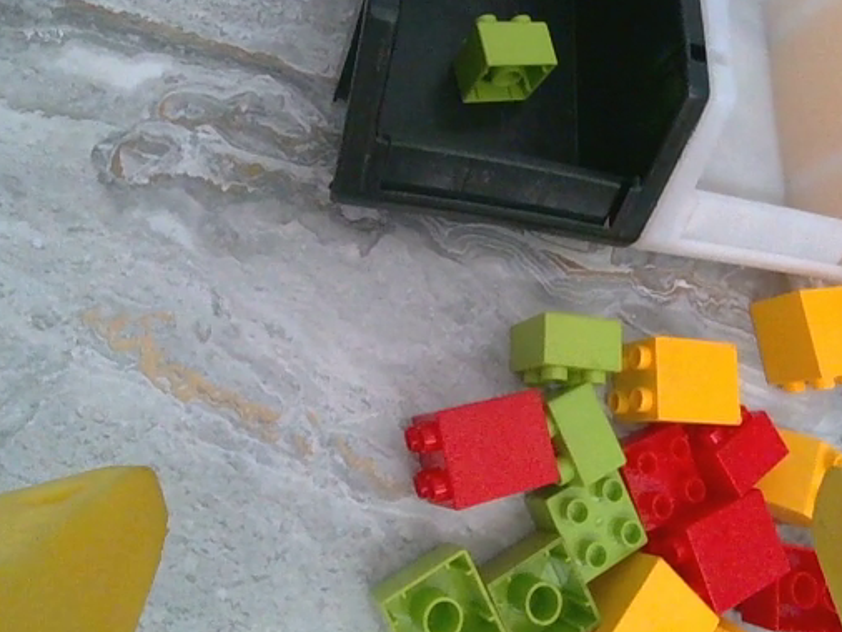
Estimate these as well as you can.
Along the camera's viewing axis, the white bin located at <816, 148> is 32.1 centimetres out.
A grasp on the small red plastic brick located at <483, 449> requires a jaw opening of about 3.1 centimetres.
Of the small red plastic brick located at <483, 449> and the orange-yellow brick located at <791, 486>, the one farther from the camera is the orange-yellow brick.
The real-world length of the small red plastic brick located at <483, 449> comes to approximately 4.6 centimetres.
